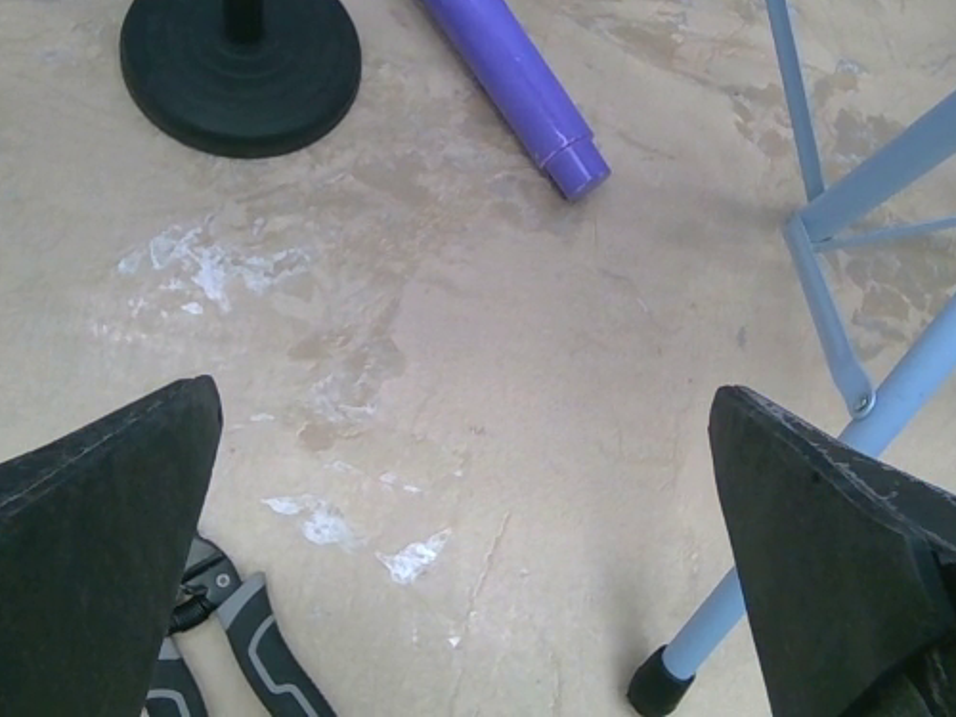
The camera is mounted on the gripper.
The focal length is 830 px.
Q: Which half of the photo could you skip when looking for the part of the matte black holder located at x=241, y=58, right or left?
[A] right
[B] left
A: A
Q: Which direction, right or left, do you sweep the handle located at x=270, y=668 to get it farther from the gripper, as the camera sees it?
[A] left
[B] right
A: A
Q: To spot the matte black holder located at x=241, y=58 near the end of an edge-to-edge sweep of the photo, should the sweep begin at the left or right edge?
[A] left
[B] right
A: B
